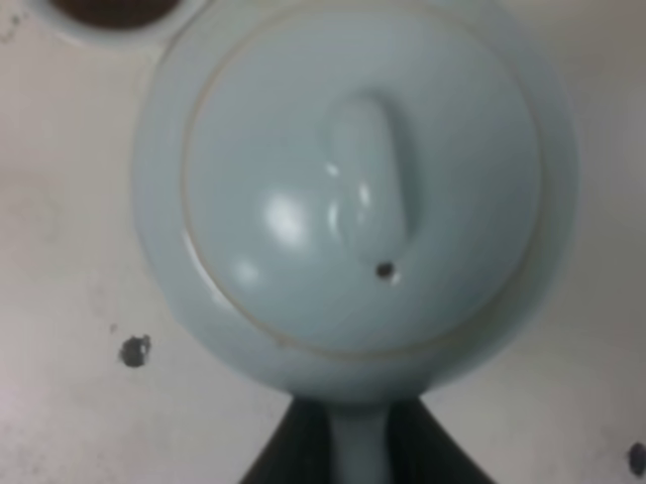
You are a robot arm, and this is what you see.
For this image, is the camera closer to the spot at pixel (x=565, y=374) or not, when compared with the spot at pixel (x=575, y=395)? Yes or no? No.
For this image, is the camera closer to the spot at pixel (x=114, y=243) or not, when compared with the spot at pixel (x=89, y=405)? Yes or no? No.
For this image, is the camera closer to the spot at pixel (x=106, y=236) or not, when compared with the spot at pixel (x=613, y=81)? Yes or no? Yes.
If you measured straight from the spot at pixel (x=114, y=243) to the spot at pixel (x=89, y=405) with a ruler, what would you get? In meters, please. 0.106 m.
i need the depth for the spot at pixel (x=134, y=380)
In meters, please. 0.202 m.
